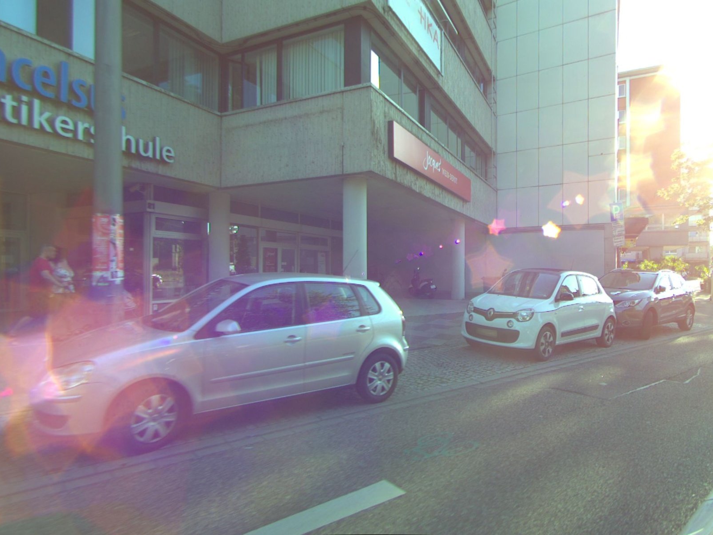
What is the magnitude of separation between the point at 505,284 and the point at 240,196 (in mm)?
9295

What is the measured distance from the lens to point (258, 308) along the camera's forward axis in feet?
19.2

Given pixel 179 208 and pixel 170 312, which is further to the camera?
pixel 179 208

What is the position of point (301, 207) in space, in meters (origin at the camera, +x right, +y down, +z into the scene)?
(-2.09, -2.19, 16.98)

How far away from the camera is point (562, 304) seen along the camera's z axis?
25.6ft

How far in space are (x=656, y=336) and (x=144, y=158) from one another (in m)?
12.6

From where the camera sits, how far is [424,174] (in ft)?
43.6

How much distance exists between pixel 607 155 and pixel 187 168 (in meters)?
18.7

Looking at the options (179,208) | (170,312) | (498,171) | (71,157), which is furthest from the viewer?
(498,171)

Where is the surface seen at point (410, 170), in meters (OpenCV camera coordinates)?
(1.53, -2.63, 12.40)

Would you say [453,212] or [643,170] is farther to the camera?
[643,170]

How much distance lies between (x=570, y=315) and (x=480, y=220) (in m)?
13.2

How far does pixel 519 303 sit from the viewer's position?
25.0 feet

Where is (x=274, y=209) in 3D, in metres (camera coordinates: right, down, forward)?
(-3.05, -2.08, 16.65)

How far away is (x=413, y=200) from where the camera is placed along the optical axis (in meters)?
14.9

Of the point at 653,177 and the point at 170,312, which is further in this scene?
the point at 653,177

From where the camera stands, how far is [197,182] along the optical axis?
12.3 m

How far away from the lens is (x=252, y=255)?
1567 centimetres

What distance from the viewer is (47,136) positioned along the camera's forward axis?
8.72m

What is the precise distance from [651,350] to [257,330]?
7459mm

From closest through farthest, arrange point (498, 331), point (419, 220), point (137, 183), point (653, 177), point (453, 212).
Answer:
1. point (498, 331)
2. point (137, 183)
3. point (453, 212)
4. point (419, 220)
5. point (653, 177)

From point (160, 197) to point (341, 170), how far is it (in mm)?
5381

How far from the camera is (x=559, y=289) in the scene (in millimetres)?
7884
